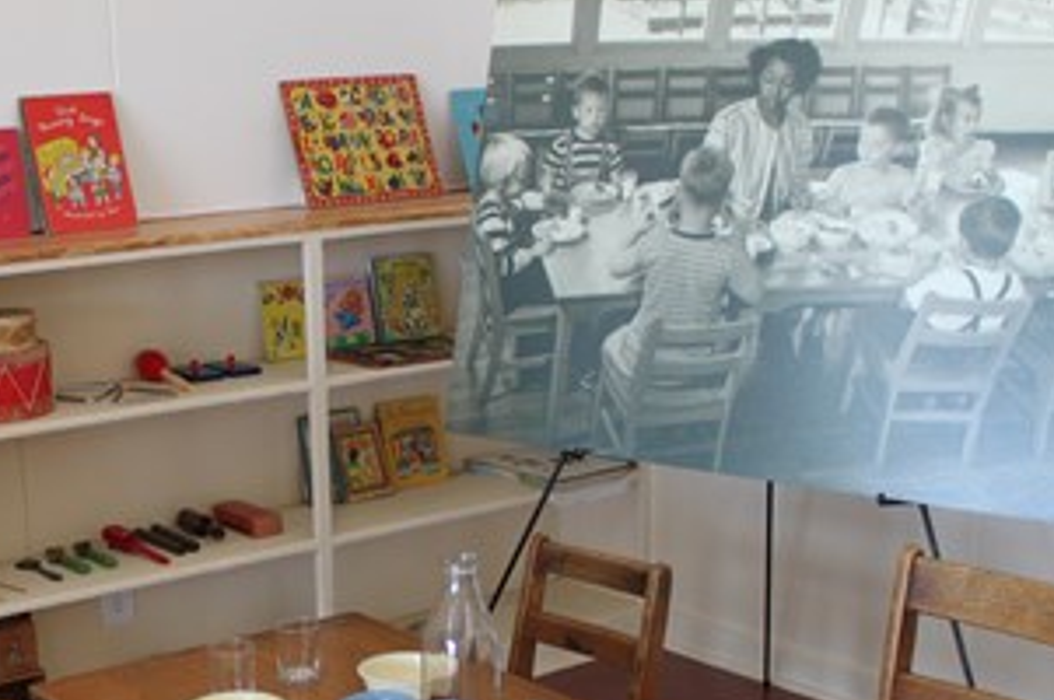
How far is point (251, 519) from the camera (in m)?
4.488
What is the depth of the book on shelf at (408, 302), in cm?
478.5
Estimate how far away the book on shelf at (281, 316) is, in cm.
460.2
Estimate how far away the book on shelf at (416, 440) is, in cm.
484.8
